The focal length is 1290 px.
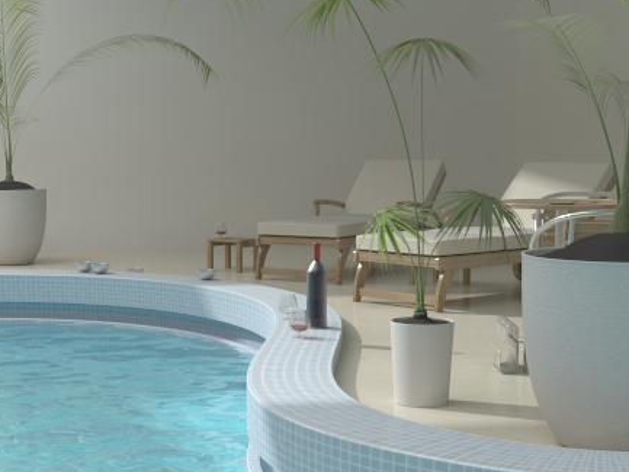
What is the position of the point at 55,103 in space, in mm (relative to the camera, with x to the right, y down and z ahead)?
(-2405, -1234, 11884)

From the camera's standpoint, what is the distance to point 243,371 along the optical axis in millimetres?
7234

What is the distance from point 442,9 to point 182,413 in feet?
26.3

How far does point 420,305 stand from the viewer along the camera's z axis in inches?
200

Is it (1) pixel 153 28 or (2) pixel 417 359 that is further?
(1) pixel 153 28

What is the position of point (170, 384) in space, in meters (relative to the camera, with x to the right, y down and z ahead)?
(-0.77, 0.79, 6.82)

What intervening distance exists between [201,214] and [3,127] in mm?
2342

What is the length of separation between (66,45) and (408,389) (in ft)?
25.4

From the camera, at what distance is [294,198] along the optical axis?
12798 millimetres

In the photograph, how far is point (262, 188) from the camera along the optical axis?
12.7 meters

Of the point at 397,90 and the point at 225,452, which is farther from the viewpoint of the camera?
the point at 397,90

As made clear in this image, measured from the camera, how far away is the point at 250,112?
41.3 ft

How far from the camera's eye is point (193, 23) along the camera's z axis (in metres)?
12.3

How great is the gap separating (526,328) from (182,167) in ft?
27.2

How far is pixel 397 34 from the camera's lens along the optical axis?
13073 mm

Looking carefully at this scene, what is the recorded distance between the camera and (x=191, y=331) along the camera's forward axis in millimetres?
8670

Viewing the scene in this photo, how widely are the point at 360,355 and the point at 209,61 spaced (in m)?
6.66

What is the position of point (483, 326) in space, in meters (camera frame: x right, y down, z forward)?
(0.93, 0.50, 7.25)

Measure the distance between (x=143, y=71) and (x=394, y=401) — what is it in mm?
7621

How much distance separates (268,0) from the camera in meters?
12.6

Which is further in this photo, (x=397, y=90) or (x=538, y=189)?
(x=397, y=90)

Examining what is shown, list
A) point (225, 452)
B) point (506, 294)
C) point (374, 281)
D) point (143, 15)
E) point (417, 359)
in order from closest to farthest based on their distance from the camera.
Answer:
point (417, 359) → point (225, 452) → point (506, 294) → point (374, 281) → point (143, 15)

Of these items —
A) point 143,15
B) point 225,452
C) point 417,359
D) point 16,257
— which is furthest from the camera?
point 143,15
